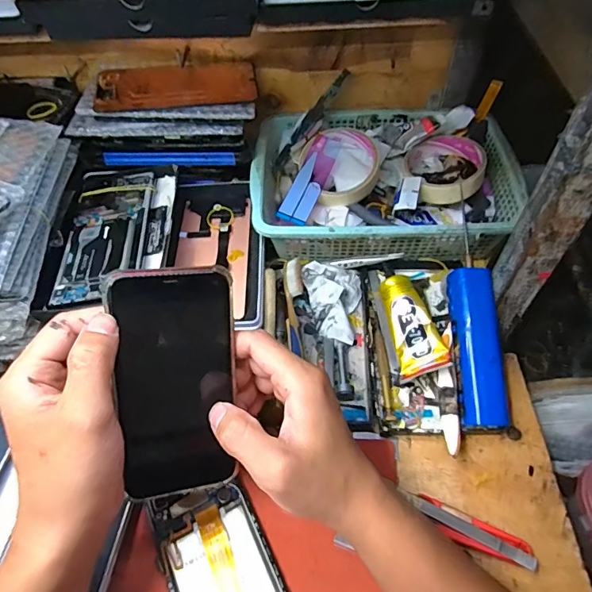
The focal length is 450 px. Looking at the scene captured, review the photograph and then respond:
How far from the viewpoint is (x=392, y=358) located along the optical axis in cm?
41.4

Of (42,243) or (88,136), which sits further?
(88,136)

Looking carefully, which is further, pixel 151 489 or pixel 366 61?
pixel 366 61

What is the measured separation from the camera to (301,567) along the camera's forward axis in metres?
0.322

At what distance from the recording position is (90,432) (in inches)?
8.94

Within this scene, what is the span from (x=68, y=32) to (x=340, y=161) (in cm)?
27.4

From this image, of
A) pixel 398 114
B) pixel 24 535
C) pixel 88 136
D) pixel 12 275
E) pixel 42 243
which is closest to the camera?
pixel 24 535

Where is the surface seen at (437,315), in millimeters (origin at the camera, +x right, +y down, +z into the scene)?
(141, 19, 442)

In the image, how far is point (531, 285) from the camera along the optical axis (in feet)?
1.170

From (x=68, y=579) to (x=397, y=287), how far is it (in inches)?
13.00

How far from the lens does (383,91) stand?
0.502 m

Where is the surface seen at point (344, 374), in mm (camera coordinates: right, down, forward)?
(43, 70, 401)

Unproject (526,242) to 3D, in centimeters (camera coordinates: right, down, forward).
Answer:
(16.7, -3.9, 32.3)

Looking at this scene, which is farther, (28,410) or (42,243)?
(42,243)

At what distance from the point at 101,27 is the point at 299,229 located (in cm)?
23.6

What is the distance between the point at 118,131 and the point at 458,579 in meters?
0.462

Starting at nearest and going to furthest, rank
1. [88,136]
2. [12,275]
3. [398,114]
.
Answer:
[12,275] < [88,136] < [398,114]

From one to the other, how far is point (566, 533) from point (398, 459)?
128 mm

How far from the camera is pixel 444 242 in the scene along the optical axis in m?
0.442

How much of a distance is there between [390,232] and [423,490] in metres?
0.223

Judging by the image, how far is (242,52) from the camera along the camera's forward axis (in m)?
0.469

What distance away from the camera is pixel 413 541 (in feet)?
0.863

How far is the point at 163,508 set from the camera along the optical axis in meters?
0.342
